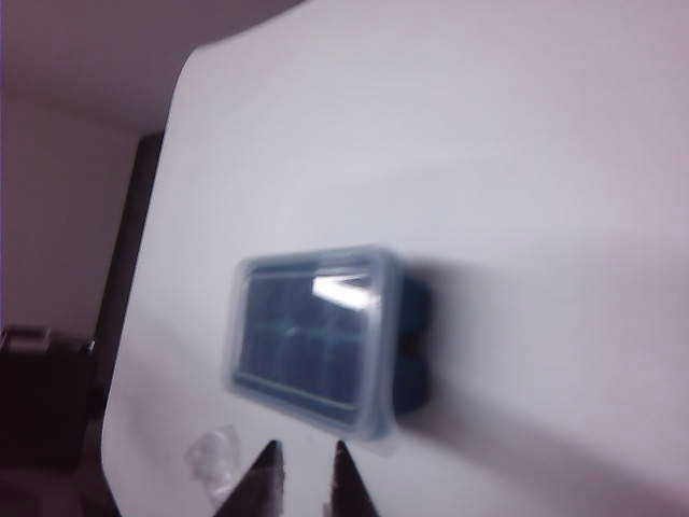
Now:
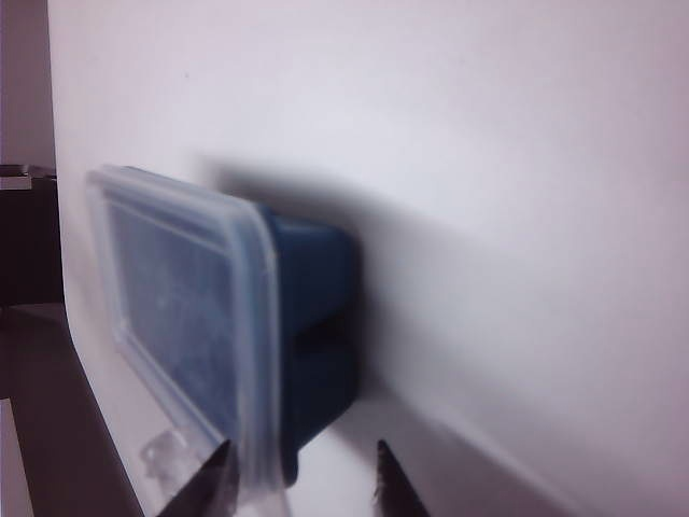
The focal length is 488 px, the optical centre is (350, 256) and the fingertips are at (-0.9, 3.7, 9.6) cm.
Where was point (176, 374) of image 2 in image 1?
[292, 381]
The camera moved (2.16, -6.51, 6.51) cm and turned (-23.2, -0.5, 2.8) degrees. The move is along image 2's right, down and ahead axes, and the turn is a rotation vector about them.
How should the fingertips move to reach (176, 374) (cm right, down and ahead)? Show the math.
Same point in image 1: (292, 381)
Lens distortion: small
Corrected for the turn = (292, 381) rotated by (23.2, 0.5, -2.8) degrees = (299, 183)
Parallax in y = 183 - 374 = -191 px
Pixels from centre = 183 - 256 = -73 px
Depth = (focal length * move down - pixels from centre * move ahead) / parallax = (488 * (-6.51) - (-73) * 6.51) / (-191) = (-3176.88 - (-475.23)) / (-191) = -2701.65 / (-191) = 14.1 cm
Right of the camera = (x - centre x) * depth / focal length = (176 - 350) * 14.1 / 488 = -5.0 cm
Down from the camera = (y - centre y) * depth / focal length = (374 - 256) * 14.1 / 488 = 3.4 cm
Offset = (right, down, depth) - fingertips = (-5.0, 3.4, 14.1) - (-0.9, 3.7, 9.6) = (-4.1, -0.3, 4.5) cm
Would closing now pinch that exact spot? no
